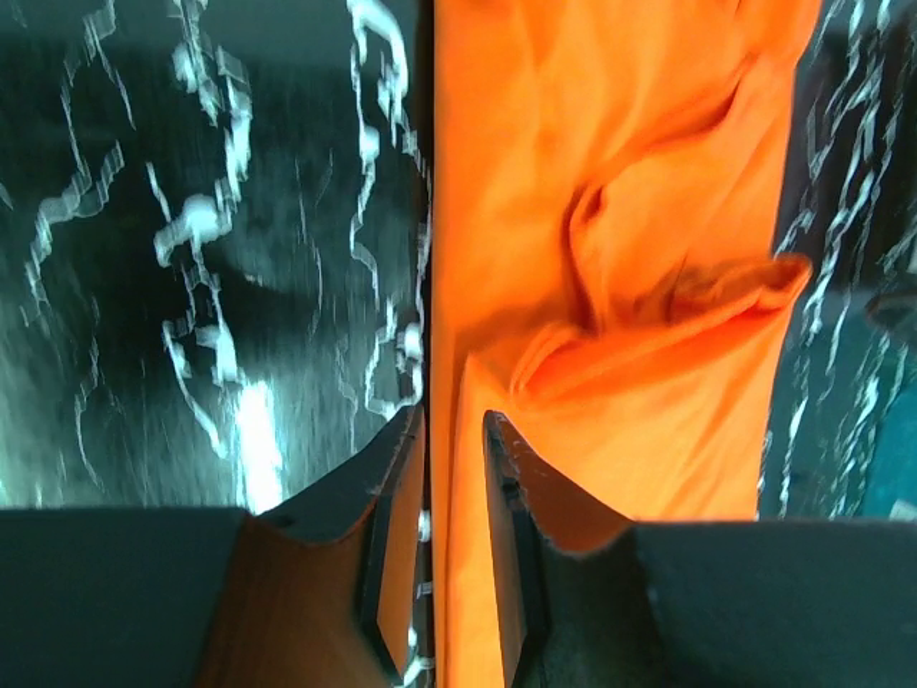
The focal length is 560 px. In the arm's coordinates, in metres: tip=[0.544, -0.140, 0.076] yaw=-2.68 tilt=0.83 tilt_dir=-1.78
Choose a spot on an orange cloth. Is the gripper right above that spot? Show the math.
Orange cloth: pixel (612, 300)
Going straight down, the gripper lands at: (361, 369)
Offset right in the image ≈ 0.106 m
Offset up in the image ≈ 0.019 m
Image right, in the arm's axes = (cos(yaw), sin(yaw)) = (cos(-2.68), sin(-2.68)) = (-0.895, -0.445)
Image up, in the arm's axes = (-sin(yaw), cos(yaw)) = (0.445, -0.895)
Move = offset right * image right + offset up * image up = 0.106 * (-0.895, -0.445) + 0.019 * (0.445, -0.895) = (-0.086, -0.064) m
Target = tip + move = (0.544, -0.140) + (-0.086, -0.064) = (0.458, -0.204) m
Length of the move = sqrt((-0.086)^2 + (-0.064)^2) = 0.107 m
Lined up (within 0.02 m)? 0.107 >= 0.02, so no
